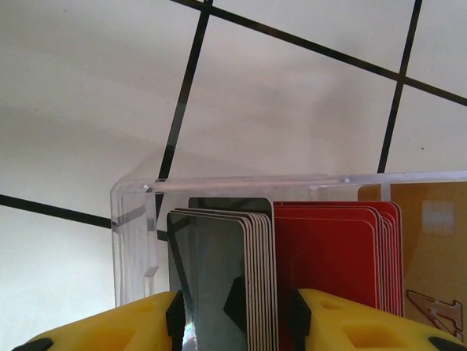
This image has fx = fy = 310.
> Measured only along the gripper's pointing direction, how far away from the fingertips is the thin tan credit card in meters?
0.012 m
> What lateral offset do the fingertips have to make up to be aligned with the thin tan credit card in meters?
Right 0.061 m
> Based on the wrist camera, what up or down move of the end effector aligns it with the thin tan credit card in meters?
Up 0.026 m
